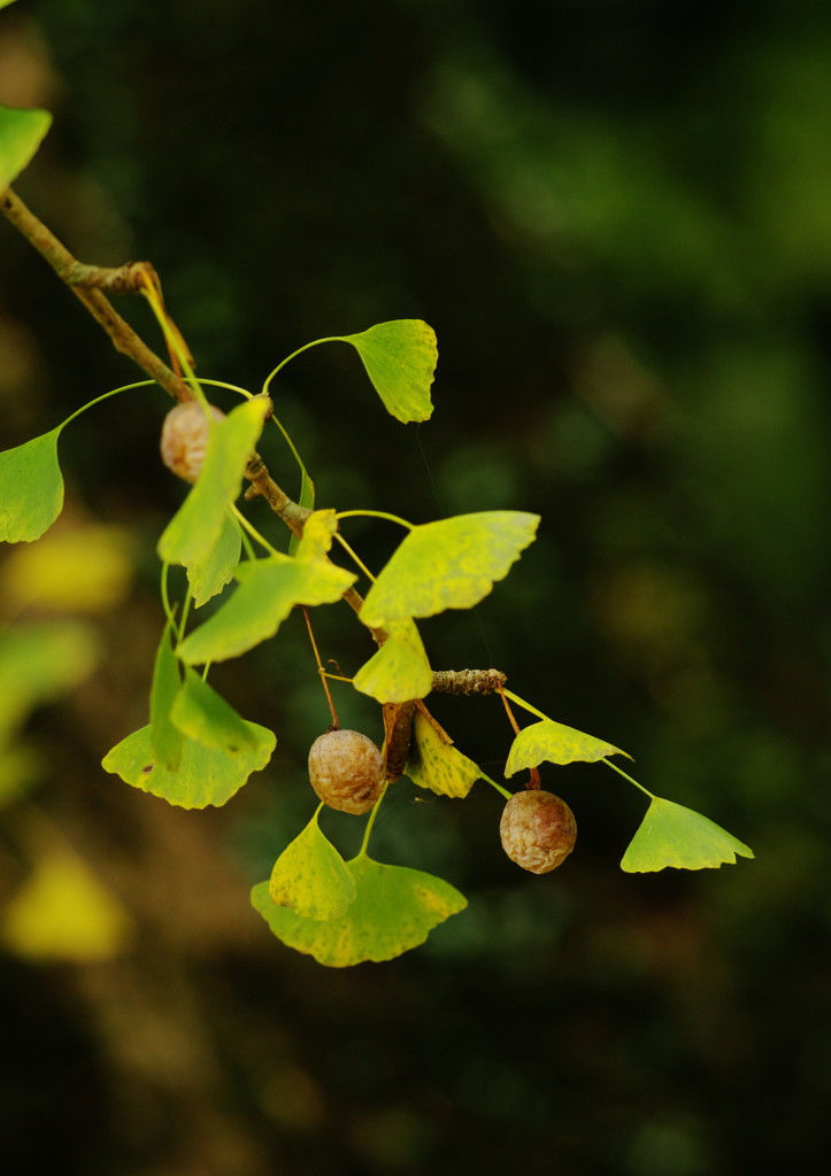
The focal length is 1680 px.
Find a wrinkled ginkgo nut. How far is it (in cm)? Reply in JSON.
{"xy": [346, 771], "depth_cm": 45.7}
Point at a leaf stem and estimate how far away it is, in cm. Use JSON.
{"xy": [321, 670], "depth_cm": 48.6}
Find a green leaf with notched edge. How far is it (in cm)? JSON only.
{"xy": [369, 918], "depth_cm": 51.8}
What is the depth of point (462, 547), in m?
0.425
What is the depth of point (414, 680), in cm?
43.0
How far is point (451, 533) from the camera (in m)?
0.430
